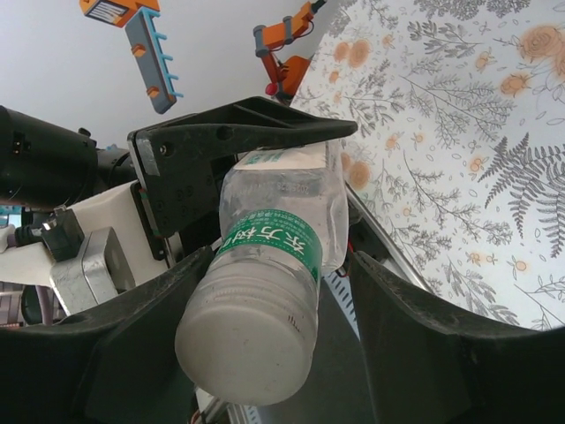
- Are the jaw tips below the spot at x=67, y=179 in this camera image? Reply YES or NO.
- YES
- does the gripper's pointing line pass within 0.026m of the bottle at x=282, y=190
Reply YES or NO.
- YES
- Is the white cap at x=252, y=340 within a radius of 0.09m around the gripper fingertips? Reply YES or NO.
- YES
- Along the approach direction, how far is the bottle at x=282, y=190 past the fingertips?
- ~0.027m
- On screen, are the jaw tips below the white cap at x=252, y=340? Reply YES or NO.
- NO
